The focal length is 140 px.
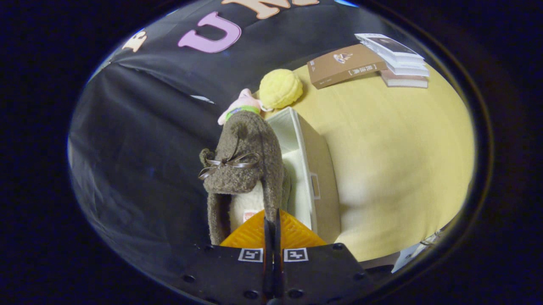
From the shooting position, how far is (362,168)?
10.59 inches

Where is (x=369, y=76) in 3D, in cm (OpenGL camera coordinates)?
(30.9, 30.4, -29.6)

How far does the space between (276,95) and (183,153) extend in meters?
0.60

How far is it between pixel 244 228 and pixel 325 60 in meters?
0.59

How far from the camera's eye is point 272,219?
11.7 cm

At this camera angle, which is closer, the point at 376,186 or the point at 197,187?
the point at 376,186

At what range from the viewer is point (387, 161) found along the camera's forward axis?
0.23 meters

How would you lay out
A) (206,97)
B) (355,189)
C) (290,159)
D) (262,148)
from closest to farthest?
(262,148) → (355,189) → (290,159) → (206,97)

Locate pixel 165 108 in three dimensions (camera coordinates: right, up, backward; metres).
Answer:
(-0.656, 0.341, -0.585)

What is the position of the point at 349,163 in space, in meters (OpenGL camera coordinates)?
(0.174, -0.014, -0.293)

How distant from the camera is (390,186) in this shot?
0.21 meters

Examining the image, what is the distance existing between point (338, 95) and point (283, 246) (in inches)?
17.67

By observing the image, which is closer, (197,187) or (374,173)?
(374,173)

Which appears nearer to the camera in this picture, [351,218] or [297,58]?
[351,218]

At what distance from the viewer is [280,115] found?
230 mm

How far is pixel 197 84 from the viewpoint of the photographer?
2.266 feet

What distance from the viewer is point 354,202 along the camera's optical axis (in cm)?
25.8

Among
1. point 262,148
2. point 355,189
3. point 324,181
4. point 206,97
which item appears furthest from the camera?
point 206,97

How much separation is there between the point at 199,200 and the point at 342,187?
69.5 cm

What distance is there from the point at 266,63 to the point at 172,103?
0.63 m

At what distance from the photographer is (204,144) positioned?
0.78 m

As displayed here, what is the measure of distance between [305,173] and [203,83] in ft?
3.06

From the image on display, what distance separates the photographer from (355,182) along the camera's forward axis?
0.27m
